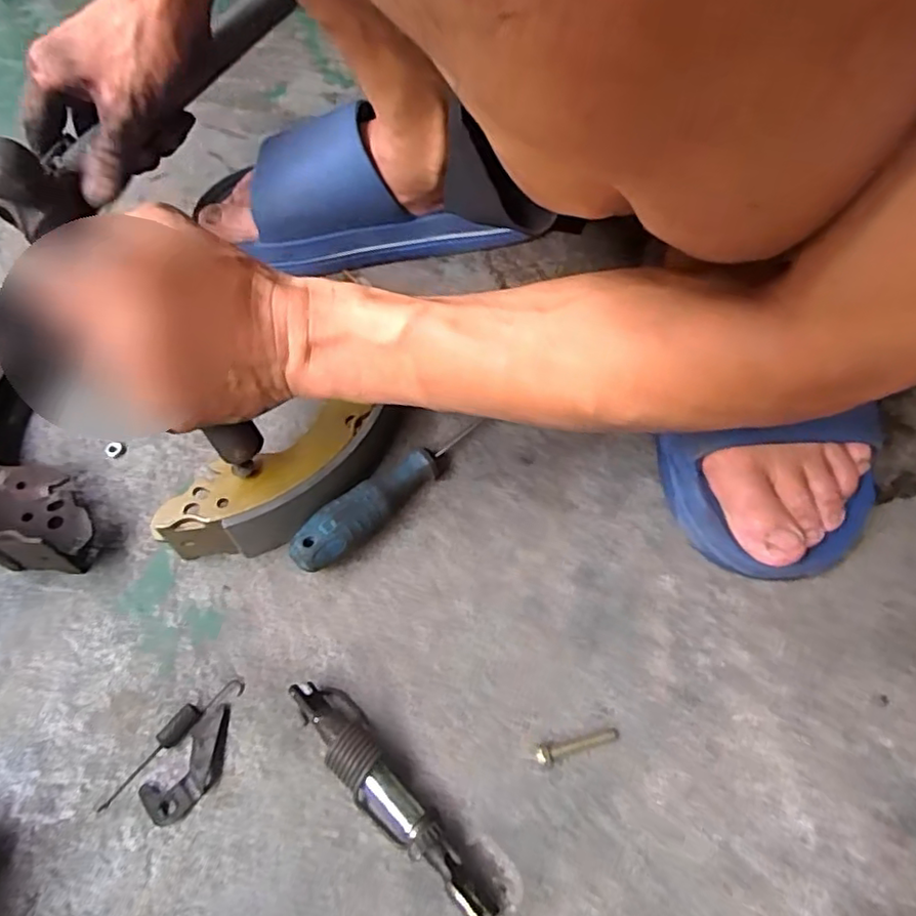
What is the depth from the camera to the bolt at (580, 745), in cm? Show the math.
Edges: (534, 756), (619, 736)
True size across the view ≈ 4.2 cm
Size in the image = √((619 - 534)² + (756 - 736)²) = 87 px
Focal length ≈ 620 px
Distance from the camera = focal length · true size / size in the image = 620 · 4.2 / 87 = 29.9 cm
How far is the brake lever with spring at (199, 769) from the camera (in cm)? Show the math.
Edges: (96, 812), (241, 679)
True size across the view ≈ 9.3 cm
Size in the image = √((241 - 96)² + (812 - 679)²) = 197 px
Distance from the camera = focal length · true size / size in the image = 620 · 9.3 / 197 = 29.3 cm
